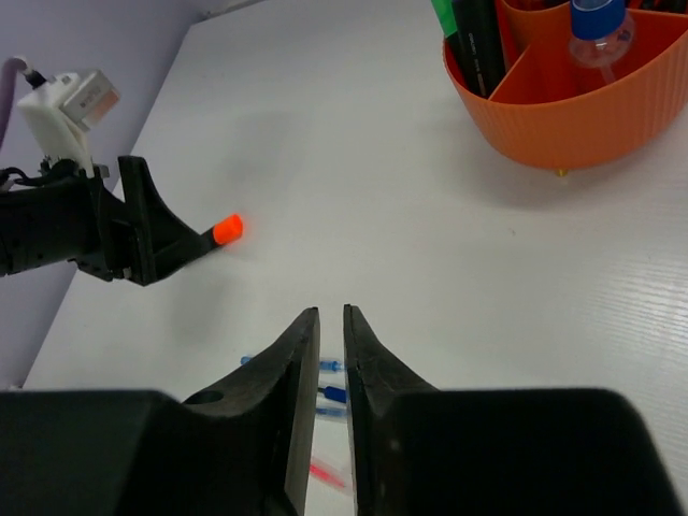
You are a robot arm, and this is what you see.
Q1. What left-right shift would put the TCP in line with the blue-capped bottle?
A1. Right 13.3 centimetres

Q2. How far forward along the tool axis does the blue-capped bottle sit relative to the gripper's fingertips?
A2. Around 14.0 centimetres

